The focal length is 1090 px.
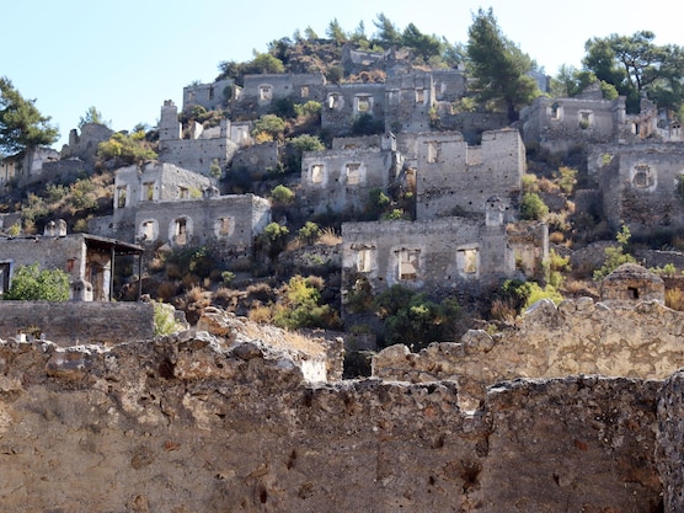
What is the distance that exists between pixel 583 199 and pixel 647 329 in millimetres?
33532

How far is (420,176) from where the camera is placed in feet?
138

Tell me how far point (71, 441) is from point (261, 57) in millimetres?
65027

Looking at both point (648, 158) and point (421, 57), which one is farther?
point (421, 57)

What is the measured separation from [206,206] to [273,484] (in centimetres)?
3676

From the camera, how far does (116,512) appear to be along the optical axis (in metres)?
6.77

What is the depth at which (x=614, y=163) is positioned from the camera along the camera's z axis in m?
41.3

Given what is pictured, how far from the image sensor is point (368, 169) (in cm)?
4498

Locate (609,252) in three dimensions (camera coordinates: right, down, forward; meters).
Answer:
(8.82, -0.12, 36.08)

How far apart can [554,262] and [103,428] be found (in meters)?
30.4

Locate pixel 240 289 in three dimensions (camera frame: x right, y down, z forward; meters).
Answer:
(-3.58, 1.17, 38.51)

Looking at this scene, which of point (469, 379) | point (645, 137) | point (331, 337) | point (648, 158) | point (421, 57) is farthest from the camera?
point (421, 57)

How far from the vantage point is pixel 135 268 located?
41706 mm

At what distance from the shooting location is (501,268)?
3453 cm

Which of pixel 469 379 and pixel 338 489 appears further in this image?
pixel 469 379

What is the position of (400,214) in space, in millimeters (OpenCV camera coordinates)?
(2199, -1574, 41169)

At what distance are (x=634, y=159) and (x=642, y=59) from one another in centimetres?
1931

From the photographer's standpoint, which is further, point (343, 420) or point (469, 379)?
point (469, 379)

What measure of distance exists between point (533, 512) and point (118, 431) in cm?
259

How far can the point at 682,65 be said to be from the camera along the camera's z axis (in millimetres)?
57226

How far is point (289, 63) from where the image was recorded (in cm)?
7192

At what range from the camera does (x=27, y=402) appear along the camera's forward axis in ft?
22.7

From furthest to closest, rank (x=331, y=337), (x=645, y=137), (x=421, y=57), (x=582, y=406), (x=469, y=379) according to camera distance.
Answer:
1. (x=421, y=57)
2. (x=645, y=137)
3. (x=331, y=337)
4. (x=469, y=379)
5. (x=582, y=406)
